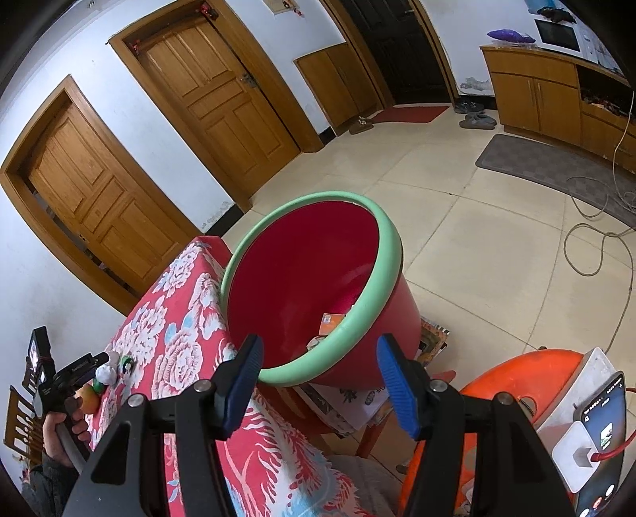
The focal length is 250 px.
(1) Estimate the distance from the camera to the spot at pixel (254, 249). Use centimetres. Write numbers in words.
Solution: thirty-five centimetres
(2) Would the spot at pixel (355, 273) be farther from the viewpoint than the spot at pixel (512, 261)? Answer yes or no.
Solution: no
(3) I want to know how far the spot at pixel (265, 145) is from the spot at pixel (232, 140). Use centimetres. Write numbers in words.
Solution: thirty-three centimetres
(4) I'd like the distance from the camera to the spot at pixel (182, 331). Use centimetres. Write numbers in words.
Solution: twenty-seven centimetres
